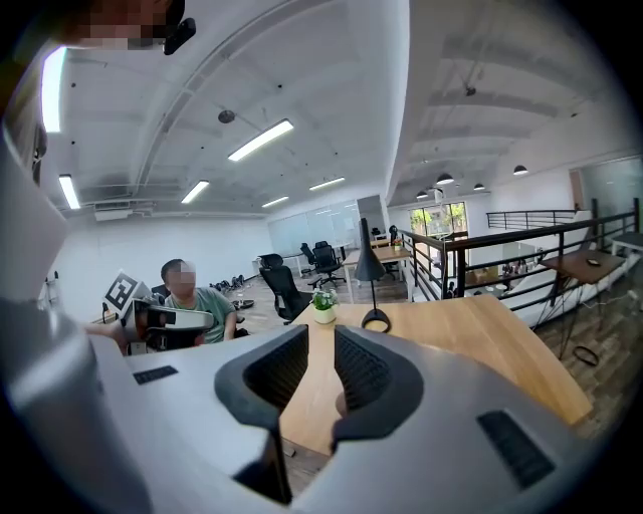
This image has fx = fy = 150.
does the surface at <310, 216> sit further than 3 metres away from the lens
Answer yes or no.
Yes.

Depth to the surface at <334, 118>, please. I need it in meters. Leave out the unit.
2.55

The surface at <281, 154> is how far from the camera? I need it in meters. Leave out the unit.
3.60

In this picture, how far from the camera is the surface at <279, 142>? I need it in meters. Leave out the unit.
3.06

